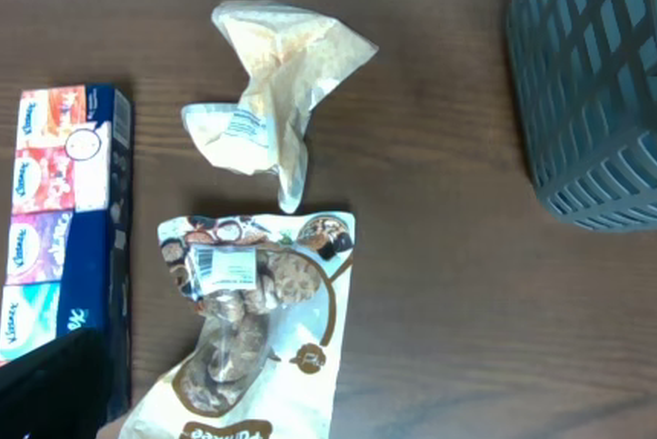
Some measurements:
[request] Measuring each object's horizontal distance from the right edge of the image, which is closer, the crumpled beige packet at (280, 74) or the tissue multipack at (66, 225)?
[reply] the crumpled beige packet
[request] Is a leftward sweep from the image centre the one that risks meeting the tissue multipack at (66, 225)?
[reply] yes
